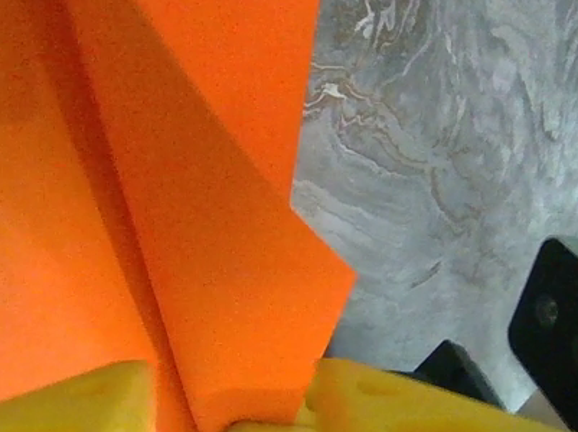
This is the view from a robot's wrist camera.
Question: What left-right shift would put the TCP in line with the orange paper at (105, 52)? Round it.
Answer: left 2 cm

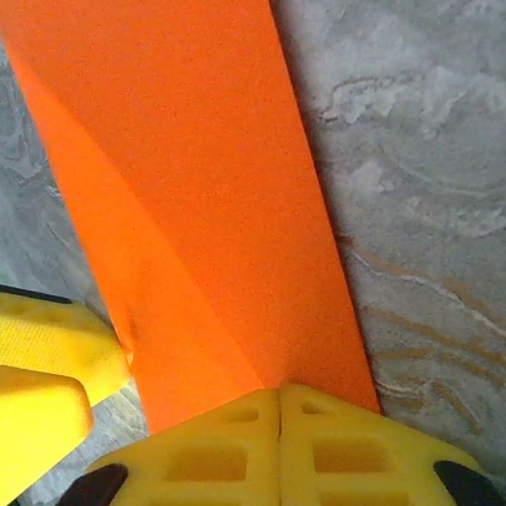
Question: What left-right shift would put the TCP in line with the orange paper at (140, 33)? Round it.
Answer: left 3 cm

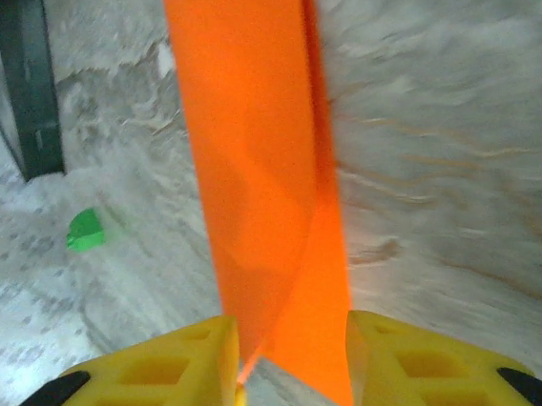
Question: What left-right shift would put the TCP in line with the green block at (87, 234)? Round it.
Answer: left 21 cm

